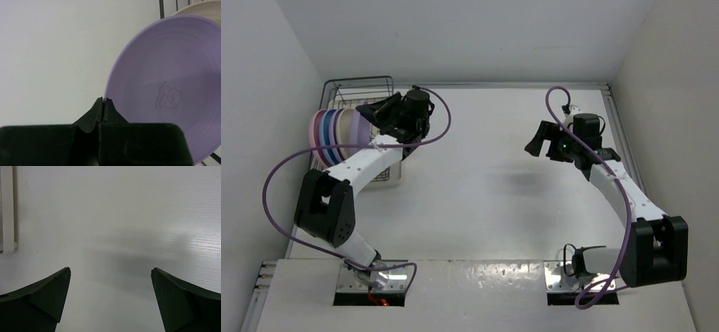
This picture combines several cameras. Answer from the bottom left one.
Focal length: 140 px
From where the camera is, is the raised white strip at column 7, row 207 the more distant one compared to pixel column 1, row 278?
no
How much distance separates the camera from pixel column 55, row 202, in cm? Digits only.
38.8
Which has the larger depth value, pixel column 147, row 325 or pixel column 35, row 280?
pixel column 35, row 280
